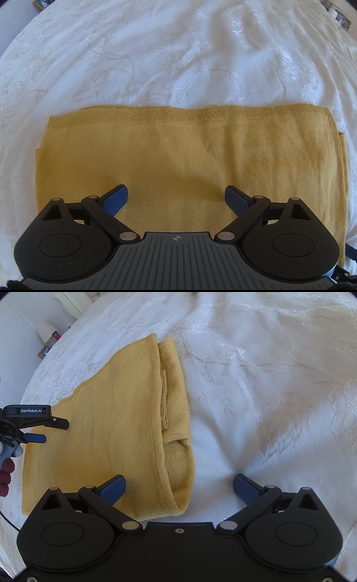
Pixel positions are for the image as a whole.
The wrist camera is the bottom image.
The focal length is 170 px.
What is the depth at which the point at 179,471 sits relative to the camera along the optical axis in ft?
0.437

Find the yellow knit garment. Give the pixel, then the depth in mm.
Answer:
(107, 430), 183 mm

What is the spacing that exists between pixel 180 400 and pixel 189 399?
1.0 centimetres

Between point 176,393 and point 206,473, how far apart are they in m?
0.083

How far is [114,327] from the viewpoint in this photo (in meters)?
0.371

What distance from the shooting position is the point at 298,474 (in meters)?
0.097

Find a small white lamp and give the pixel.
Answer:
(45, 330)

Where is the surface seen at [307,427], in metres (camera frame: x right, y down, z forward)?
(0.097, -0.009, 0.100)

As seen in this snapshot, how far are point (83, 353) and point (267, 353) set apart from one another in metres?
0.475

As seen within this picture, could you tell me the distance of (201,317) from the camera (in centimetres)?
22.0

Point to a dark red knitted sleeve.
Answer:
(5, 474)

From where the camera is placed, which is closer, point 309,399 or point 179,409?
point 309,399

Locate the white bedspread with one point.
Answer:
(267,403)

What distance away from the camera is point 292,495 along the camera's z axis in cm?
7.5

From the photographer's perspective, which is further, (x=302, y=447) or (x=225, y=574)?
(x=302, y=447)

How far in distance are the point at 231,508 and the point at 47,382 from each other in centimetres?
69.9

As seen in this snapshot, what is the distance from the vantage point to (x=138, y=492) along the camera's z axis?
0.138 metres

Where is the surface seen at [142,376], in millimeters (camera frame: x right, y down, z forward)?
(-47, -77, 190)

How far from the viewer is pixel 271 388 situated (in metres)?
0.126

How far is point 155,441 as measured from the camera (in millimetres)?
146

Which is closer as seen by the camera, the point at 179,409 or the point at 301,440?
the point at 301,440
